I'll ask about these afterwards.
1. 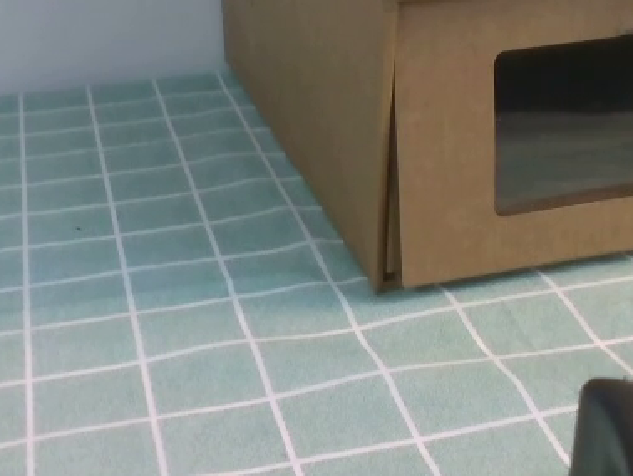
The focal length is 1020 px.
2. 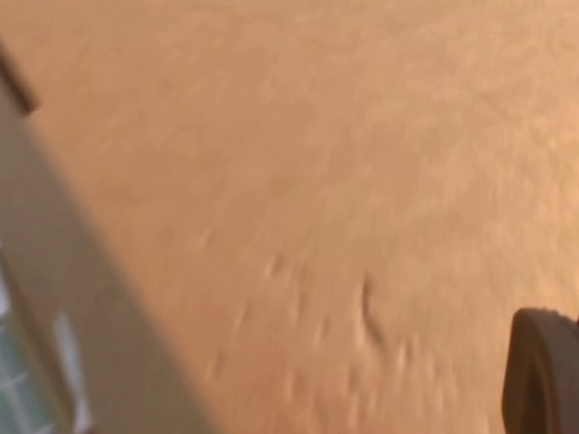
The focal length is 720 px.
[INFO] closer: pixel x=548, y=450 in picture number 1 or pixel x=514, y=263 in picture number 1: pixel x=548, y=450 in picture number 1
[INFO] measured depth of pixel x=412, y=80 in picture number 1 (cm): 45.1
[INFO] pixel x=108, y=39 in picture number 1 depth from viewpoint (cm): 78.8
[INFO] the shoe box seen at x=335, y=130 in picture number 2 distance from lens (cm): 21.7
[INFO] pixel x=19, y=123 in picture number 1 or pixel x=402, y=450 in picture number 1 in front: pixel x=402, y=450 in picture number 1
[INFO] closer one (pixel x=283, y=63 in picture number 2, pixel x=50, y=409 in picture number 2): pixel x=283, y=63 in picture number 2
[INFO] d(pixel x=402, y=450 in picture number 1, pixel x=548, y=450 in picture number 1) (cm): 5.6
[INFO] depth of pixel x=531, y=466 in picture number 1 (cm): 39.3
